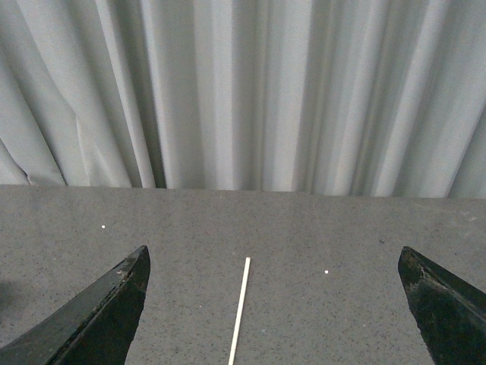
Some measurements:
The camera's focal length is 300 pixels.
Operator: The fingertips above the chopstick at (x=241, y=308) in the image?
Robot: yes
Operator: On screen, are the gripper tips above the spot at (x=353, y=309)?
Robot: yes
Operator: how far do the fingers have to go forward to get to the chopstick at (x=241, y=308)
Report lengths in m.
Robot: 0.200 m
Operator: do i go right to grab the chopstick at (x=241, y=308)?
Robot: no
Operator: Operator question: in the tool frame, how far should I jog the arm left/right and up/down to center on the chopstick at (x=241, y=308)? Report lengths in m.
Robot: left by 0.012 m / down by 0.284 m
